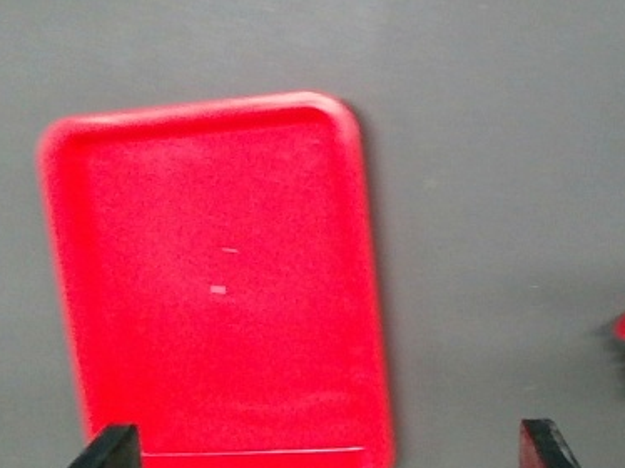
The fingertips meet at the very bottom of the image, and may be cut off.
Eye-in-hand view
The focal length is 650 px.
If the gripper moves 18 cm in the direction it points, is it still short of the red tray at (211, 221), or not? Yes
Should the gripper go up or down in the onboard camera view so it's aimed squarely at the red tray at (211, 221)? Up
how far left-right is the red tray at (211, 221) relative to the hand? Left by 12.8 cm
